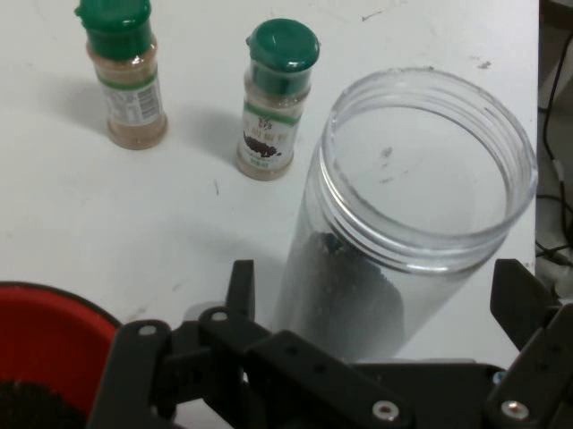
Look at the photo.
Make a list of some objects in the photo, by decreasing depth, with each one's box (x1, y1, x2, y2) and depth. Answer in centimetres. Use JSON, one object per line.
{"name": "black cable", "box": [535, 245, 573, 267], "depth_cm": 100.1}
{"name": "black cable", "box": [535, 194, 573, 257], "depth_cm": 100.1}
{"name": "green-capped spice bottle", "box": [75, 0, 167, 149], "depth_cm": 28.6}
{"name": "green-capped spice bottle", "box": [237, 19, 320, 181], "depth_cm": 27.5}
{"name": "red bowl", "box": [0, 282, 120, 416], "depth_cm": 25.1}
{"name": "clear plastic jar", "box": [273, 69, 537, 361], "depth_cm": 17.0}

